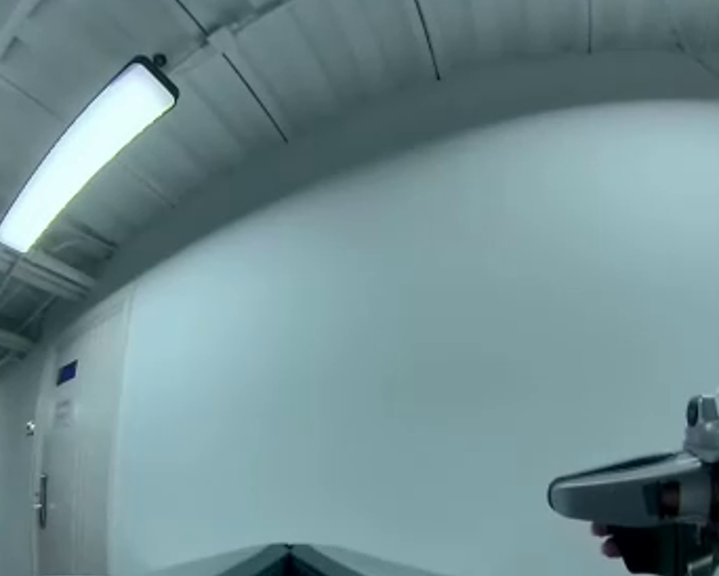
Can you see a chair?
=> no
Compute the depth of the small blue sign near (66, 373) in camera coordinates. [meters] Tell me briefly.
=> The small blue sign near (66, 373) sits 1.33 m from the camera.
